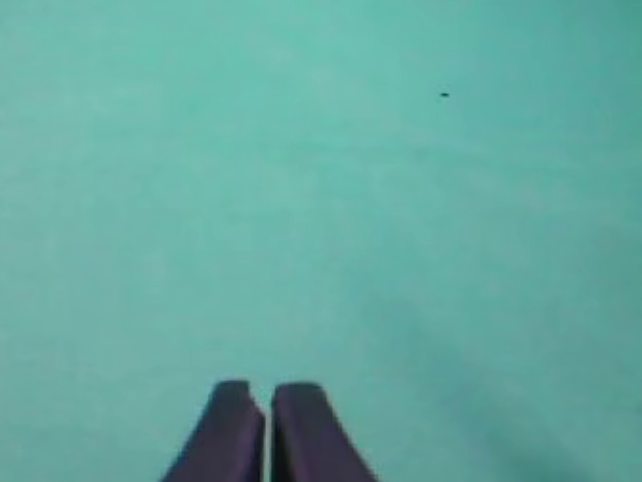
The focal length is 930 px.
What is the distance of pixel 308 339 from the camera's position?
0.982 ft

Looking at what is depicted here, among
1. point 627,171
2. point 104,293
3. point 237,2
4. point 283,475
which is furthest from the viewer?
point 237,2

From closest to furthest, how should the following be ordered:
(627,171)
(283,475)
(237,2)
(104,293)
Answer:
1. (283,475)
2. (104,293)
3. (627,171)
4. (237,2)

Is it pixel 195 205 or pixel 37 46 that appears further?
pixel 37 46

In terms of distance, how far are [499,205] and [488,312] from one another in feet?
0.183

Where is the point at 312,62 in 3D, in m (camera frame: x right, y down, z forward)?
(-0.004, -0.081, 0.420)

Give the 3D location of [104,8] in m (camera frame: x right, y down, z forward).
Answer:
(-0.106, -0.113, 0.445)

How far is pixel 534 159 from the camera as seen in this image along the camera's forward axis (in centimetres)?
37.5

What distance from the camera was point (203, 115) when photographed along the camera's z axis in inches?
15.13

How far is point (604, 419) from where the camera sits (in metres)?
0.285

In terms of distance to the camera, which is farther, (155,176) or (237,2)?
(237,2)

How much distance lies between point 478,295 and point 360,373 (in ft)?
0.177

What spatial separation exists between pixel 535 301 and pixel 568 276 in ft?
0.059

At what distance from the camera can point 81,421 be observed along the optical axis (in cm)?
27.0

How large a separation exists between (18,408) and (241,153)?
0.451 feet

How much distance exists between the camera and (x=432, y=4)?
0.465 meters

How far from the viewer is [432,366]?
0.295m

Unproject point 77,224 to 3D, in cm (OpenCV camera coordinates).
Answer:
(-8.7, -0.6, 33.0)

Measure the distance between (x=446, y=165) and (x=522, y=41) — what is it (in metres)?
0.109

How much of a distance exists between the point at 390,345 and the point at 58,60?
0.209 meters

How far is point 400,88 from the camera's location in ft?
1.339

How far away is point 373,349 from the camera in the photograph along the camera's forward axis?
29.8 centimetres

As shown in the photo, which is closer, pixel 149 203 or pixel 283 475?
pixel 283 475
